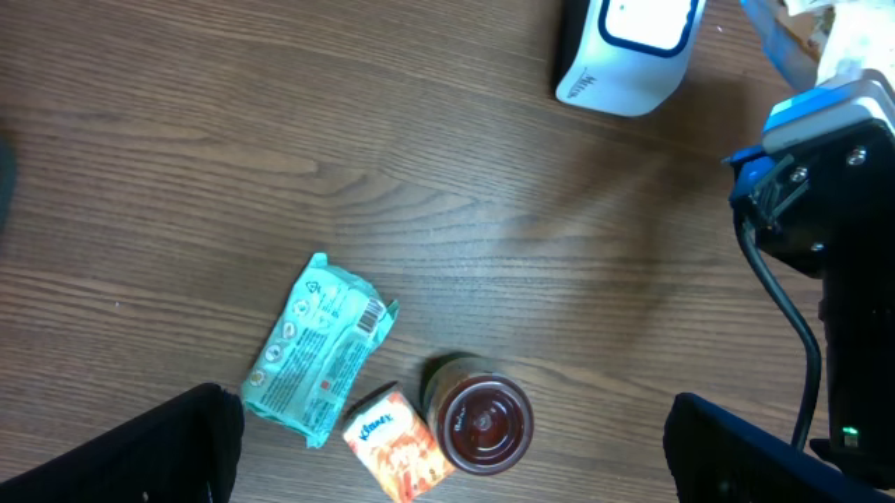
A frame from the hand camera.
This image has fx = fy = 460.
- sensor-to-teal packet distance: 33 cm
- the teal packet size along longest axis: 11 cm
- the teal packet est. width: 7 cm
